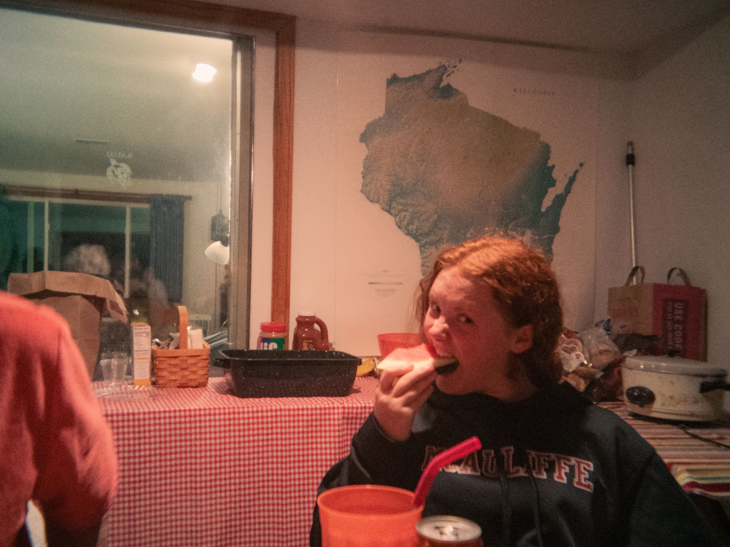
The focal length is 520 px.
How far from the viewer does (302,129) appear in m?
2.36

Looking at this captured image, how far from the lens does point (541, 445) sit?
101 centimetres

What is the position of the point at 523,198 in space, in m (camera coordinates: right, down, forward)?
(0.78, -0.37, 2.59)

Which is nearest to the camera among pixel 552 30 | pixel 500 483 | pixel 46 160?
pixel 500 483

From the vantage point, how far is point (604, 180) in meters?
2.72

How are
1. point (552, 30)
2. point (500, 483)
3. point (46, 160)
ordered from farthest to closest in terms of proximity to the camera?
point (552, 30)
point (46, 160)
point (500, 483)

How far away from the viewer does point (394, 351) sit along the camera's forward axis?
43.1 inches

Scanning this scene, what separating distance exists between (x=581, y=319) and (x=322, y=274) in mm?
1338

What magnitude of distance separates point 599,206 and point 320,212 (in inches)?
57.0

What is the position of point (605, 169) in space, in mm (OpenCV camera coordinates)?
(1239, -537, 2718)

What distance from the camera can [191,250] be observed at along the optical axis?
89.9 inches

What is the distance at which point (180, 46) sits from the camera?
2.28 meters

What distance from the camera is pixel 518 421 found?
1.05m

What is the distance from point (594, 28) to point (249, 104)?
5.43 ft

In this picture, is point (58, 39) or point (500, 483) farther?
point (58, 39)

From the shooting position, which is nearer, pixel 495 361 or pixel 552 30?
pixel 495 361

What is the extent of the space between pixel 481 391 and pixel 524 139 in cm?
184

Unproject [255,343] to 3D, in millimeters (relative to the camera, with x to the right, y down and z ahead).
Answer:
(-491, 316, 2322)

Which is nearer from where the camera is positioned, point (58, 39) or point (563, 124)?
point (58, 39)

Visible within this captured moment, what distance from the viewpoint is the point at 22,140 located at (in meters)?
2.10

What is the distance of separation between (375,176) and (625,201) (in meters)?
1.34

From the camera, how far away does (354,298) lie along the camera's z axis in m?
2.42

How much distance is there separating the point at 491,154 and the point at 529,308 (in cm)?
165
